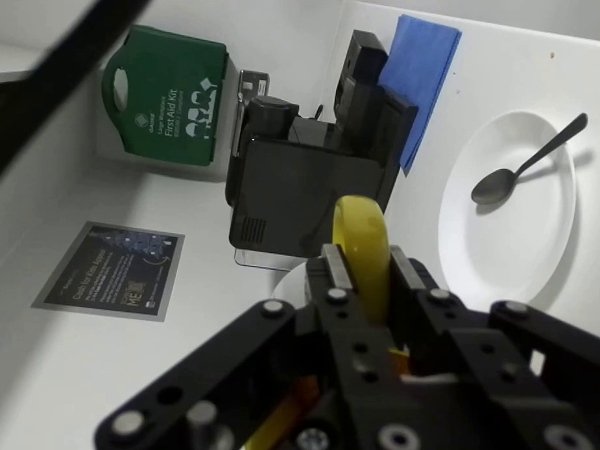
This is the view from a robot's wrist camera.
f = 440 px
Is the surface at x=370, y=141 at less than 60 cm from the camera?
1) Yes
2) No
2
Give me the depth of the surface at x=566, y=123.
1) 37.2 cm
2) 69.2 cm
1
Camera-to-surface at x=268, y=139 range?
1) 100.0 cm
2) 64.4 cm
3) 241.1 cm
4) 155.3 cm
2
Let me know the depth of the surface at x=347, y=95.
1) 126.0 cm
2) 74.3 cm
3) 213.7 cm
2
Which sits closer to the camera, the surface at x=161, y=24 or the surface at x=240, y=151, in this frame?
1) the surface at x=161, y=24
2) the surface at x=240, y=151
2
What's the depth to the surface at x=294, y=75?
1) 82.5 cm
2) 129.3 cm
2
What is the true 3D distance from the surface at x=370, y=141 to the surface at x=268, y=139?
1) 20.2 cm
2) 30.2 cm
1
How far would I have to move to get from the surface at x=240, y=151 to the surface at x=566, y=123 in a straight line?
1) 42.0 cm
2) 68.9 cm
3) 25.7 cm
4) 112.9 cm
1
